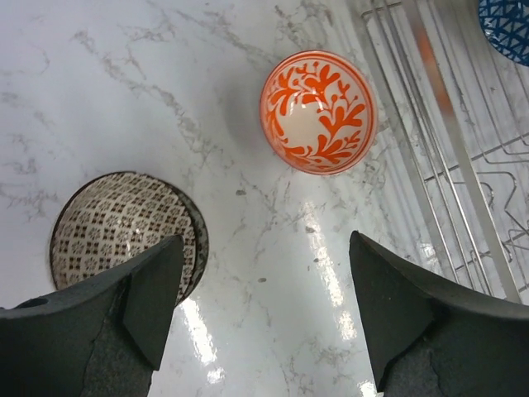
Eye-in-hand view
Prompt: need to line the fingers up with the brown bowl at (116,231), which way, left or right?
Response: left

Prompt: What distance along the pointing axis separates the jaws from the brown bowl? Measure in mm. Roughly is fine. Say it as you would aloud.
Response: seventy-four millimetres

